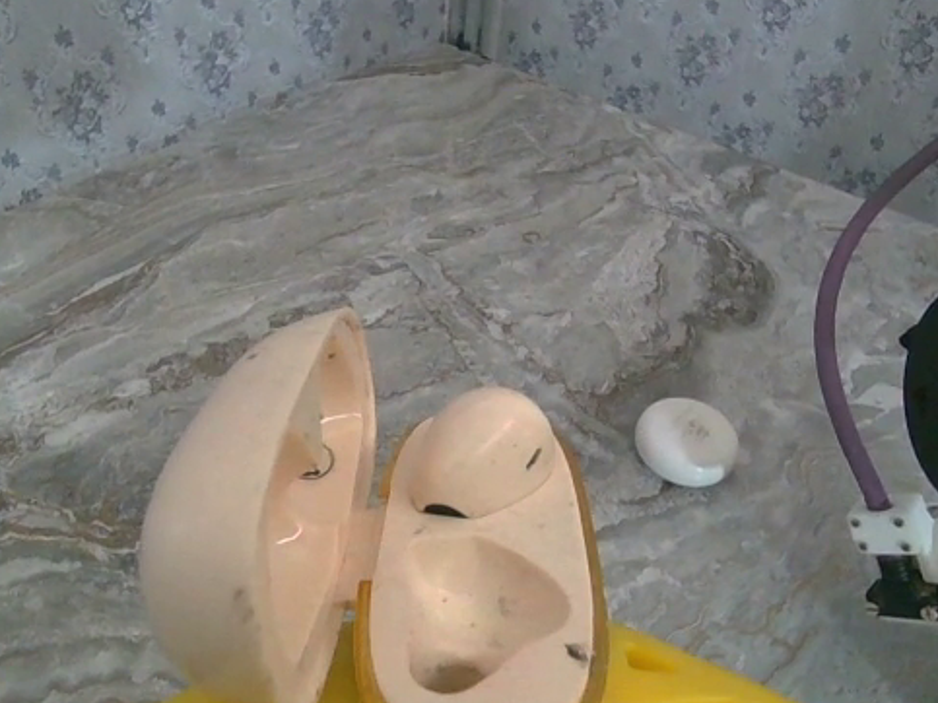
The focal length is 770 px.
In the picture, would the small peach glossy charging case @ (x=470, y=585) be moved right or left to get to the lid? left
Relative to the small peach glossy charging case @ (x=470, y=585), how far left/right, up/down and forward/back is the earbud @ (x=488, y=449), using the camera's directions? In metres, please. right 0.002, up 0.012, forward 0.009
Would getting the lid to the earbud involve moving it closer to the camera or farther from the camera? farther
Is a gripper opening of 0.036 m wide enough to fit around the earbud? yes
